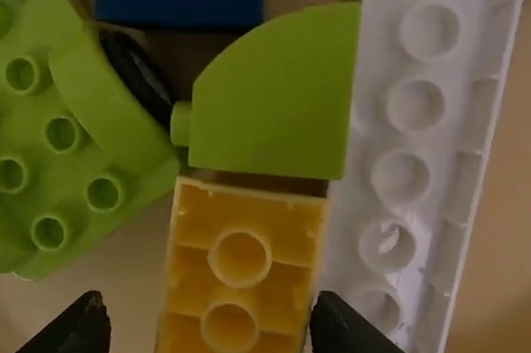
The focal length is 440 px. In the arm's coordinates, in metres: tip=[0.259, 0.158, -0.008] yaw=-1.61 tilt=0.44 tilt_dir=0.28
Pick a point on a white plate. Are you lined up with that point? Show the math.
White plate: at (420, 155)
Spot straight below the gripper: (208, 315)
Offset right in the picture ≈ 0.048 m
Offset up in the picture ≈ 0.035 m
Picture right, in the arm's axes = (cos(yaw), sin(yaw)) = (cos(-1.61), sin(-1.61)) = (-0.039, -0.999)
Picture up, in the arm's axes = (-sin(yaw), cos(yaw)) = (0.999, -0.039)
Move = offset right * picture right + offset up * picture up = 0.048 * (-0.039, -0.999) + 0.035 * (0.999, -0.039) = (0.033, -0.049) m
Target = tip + move = (0.259, 0.158) + (0.033, -0.049) = (0.292, 0.109) m
Distance to move = sqrt(0.033^2 + (-0.049)^2) = 0.059 m
Lined up (within 0.02 m)? 0.059 >= 0.02, so no
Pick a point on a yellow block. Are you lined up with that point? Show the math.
Yellow block: at (241, 293)
Spot straight below the gripper: (208, 315)
Offset right in the picture ≈ 0.009 m
Offset up in the picture ≈ 0.009 m
Picture right, in the arm's axes = (cos(yaw), sin(yaw)) = (cos(-1.61), sin(-1.61)) = (-0.039, -0.999)
Picture up, in the arm's axes = (-sin(yaw), cos(yaw)) = (0.999, -0.039)
Move = offset right * picture right + offset up * picture up = 0.009 * (-0.039, -0.999) + 0.009 * (0.999, -0.039) = (0.009, -0.009) m
Target = tip + move = (0.259, 0.158) + (0.009, -0.009) = (0.268, 0.149) m
Distance to move = sqrt(0.009^2 + (-0.009)^2) = 0.013 m
Lined up (within 0.02 m)? 0.013 < 0.02, so yes
